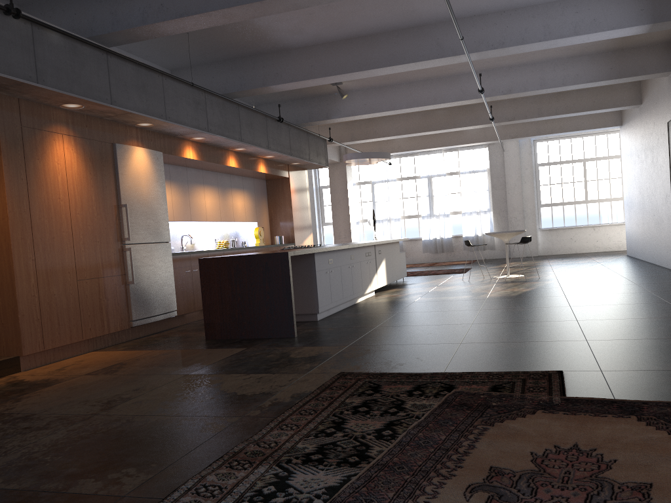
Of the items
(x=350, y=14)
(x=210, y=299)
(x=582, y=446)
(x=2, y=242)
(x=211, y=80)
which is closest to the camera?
(x=582, y=446)

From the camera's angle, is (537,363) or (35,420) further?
(537,363)

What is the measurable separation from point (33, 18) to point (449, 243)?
1542cm

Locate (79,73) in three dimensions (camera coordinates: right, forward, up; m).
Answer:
(-2.88, 5.96, 1.96)

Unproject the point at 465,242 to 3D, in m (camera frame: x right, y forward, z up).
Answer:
(2.17, 11.94, 0.46)

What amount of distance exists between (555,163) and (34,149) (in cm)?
1619

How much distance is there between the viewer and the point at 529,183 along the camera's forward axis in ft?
61.6

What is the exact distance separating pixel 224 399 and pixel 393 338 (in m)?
2.27

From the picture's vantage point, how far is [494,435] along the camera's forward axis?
9.39 feet

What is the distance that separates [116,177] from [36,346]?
2.30 metres

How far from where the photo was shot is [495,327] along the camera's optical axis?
20.0 feet

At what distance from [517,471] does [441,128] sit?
1226cm

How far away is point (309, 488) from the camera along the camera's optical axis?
7.93ft

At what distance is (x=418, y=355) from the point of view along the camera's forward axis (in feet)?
16.5

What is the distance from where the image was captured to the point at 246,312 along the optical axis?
6647mm

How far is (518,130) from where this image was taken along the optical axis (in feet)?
53.0

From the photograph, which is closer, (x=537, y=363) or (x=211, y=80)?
(x=537, y=363)

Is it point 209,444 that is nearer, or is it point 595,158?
point 209,444

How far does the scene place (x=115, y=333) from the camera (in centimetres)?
702

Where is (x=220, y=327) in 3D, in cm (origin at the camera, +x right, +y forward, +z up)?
(-163, 676, -74)

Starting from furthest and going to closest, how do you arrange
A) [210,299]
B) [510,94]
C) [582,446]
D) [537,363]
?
[510,94], [210,299], [537,363], [582,446]

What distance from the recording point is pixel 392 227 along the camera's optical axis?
66.0 feet

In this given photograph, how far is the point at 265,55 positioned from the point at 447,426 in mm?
7301
